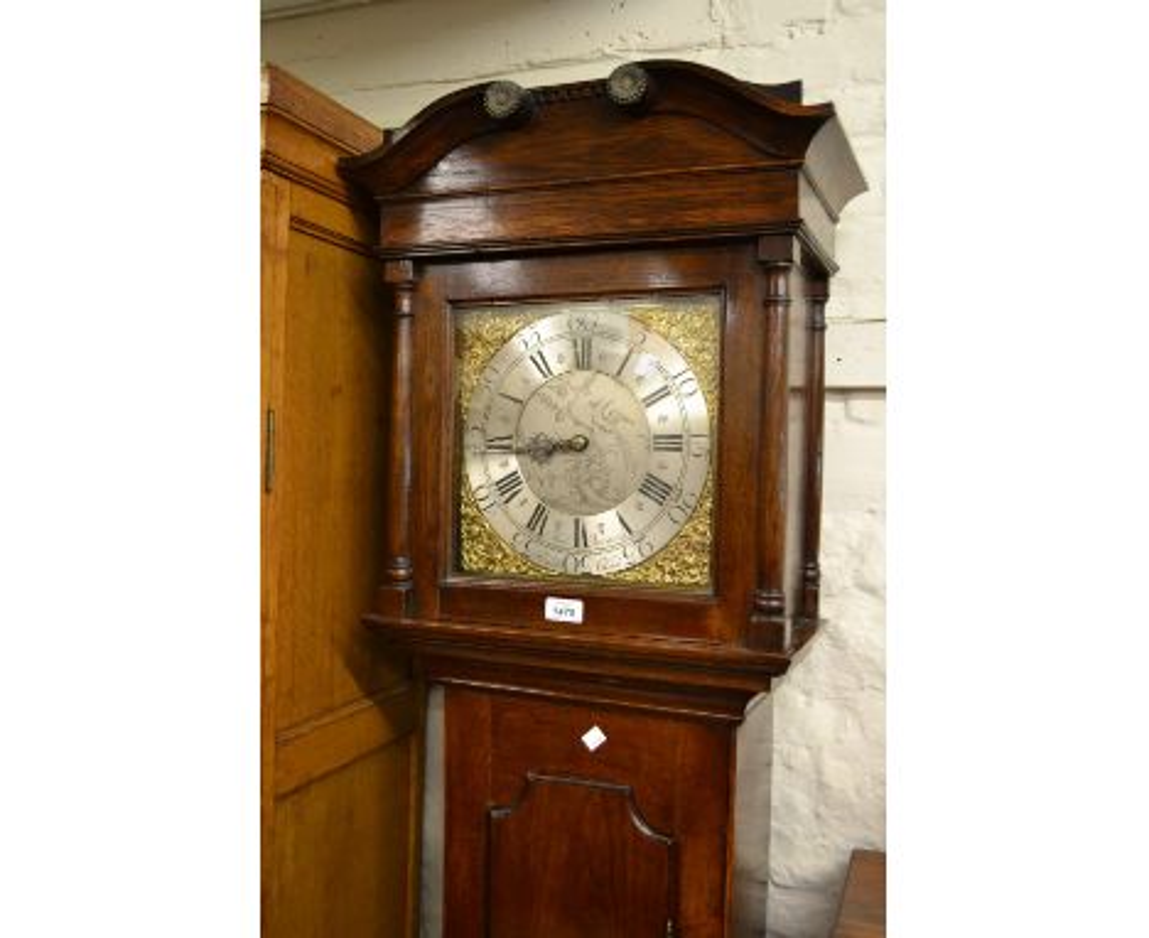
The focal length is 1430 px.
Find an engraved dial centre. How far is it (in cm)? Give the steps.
Location: (585, 443)
Opposite edges: (578, 372), (590, 514)
Apparent span = sqrt((590 - 578)^2 + (514 - 372)^2) = 143 px
Actual span: about 15.7 cm
Distance = focal length * actual span / apparent span = 1430 * 15.7 / 143 = 157.0 cm
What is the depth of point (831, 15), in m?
1.749
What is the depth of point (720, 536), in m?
1.520
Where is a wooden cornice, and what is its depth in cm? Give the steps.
Location: (676, 99)
Opposite edges: (342, 163), (833, 124)
Apparent span = sqrt((833 - 342)^2 + (163 - 124)^2) = 493 px
Actual span: about 51.2 cm
Distance = focal length * actual span / apparent span = 1430 * 51.2 / 493 = 148.5 cm
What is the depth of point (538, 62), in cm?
190.9
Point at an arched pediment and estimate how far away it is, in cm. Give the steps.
Location: (607, 163)
Opposite edges: (352, 178), (848, 148)
Apparent span = sqrt((848 - 352)^2 + (178 - 148)^2) = 497 px
Actual span: about 53.3 cm
Distance = focal length * actual span / apparent span = 1430 * 53.3 / 497 = 153.4 cm
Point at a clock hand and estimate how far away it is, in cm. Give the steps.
Location: (551, 445)
Opposite edges: (516, 450), (588, 440)
Apparent span = sqrt((588 - 516)^2 + (450 - 440)^2) = 73 px
Actual span: about 8.0 cm
Distance = focal length * actual span / apparent span = 1430 * 8.0 / 73 = 156.7 cm
